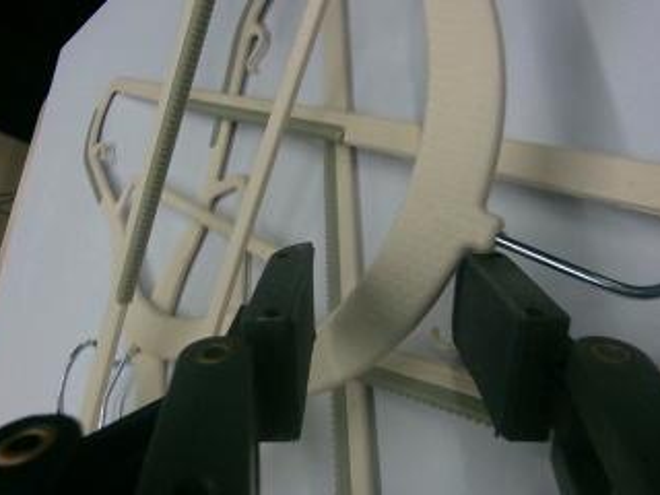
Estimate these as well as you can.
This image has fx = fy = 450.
- Range to point x=419, y=267, in centimeters?
= 9.5
- What is the distance between point x=496, y=27 and point x=27, y=219, measured point to point, in centimeters?
= 42.2
- I'm trying to figure out if point x=335, y=133 or point x=580, y=157 is closer to the camera. Which?
= point x=580, y=157
- point x=229, y=141 further from lens than point x=27, y=219
Write 1 for yes and 0 for no.
= 0
- Let me know the depth of point x=496, y=27. Give it in centimeters.
= 9.6
- Say how far point x=366, y=58 is from point x=580, y=157. Give it in centimeters.
= 10.7
- How far away from the viewer does point x=366, y=58 sit, in centimeters?
= 18.9
- How far is point x=335, y=133 from point x=419, y=267, in centimeters?
= 9.1
